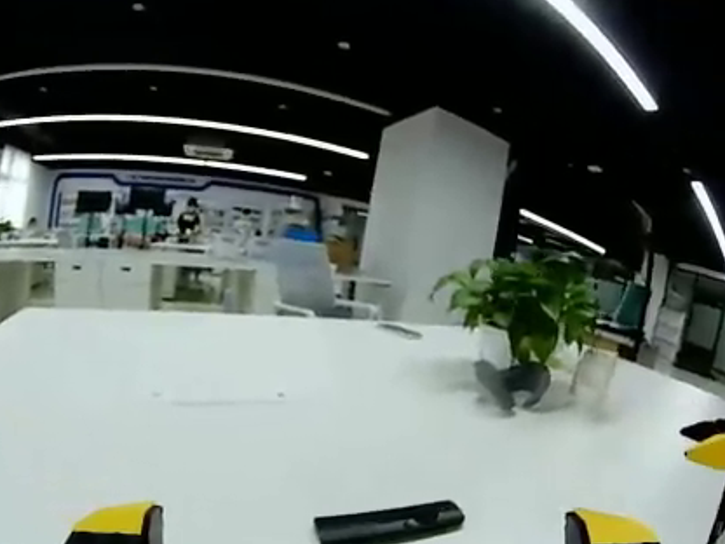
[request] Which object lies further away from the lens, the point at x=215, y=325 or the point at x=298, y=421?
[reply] the point at x=215, y=325
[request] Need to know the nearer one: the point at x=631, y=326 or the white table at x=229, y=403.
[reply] the white table at x=229, y=403
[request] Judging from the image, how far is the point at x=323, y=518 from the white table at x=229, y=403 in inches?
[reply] about 11.0 inches
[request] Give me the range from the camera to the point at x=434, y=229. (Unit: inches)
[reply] about 113.1 inches
